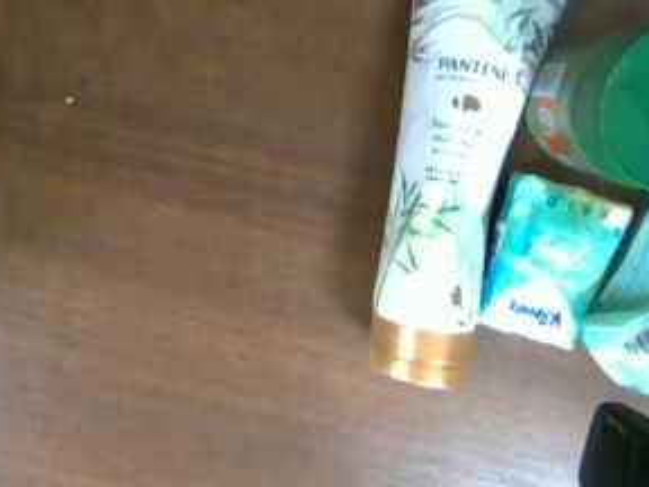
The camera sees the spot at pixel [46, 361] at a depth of 37.9 cm.
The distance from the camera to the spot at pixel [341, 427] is 40.1 cm.
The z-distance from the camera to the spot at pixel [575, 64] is 31.4 cm.
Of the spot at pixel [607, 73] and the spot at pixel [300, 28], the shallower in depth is the spot at pixel [607, 73].
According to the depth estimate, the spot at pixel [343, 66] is 35.9 cm from the camera.
